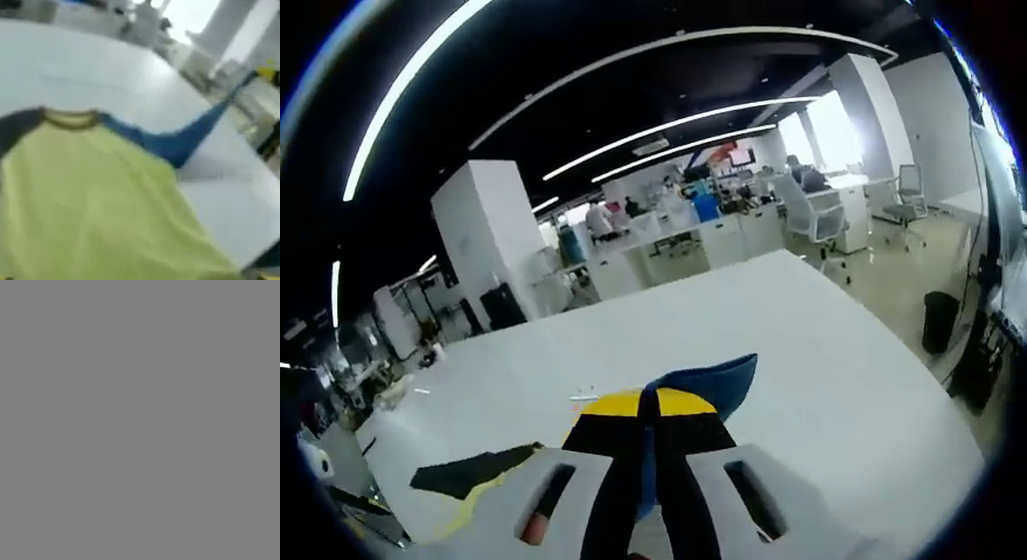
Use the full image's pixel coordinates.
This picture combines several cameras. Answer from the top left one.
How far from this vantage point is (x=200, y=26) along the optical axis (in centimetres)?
451.5

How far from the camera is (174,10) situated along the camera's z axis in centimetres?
494.9

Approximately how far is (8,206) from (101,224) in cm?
12.7

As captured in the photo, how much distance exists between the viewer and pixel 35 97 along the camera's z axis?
18.57 inches

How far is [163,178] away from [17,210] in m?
0.266

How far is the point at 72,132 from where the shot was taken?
1.412ft

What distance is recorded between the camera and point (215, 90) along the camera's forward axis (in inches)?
150.53

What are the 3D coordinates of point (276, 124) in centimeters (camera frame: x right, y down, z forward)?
(62.4, -9.8, 96.6)

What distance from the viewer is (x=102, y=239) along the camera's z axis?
284 mm

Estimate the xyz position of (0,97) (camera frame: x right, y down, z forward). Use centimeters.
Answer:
(-28.0, -9.9, 42.0)

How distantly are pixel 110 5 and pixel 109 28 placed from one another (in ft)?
1.135

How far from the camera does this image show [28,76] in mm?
530

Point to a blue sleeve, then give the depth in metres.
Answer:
(174, 139), 0.522 metres

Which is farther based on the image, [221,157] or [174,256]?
[221,157]

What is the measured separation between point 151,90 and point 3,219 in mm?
656

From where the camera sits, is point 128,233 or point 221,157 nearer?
point 128,233

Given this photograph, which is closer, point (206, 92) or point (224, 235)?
point (224, 235)

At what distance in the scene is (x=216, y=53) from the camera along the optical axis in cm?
412.8
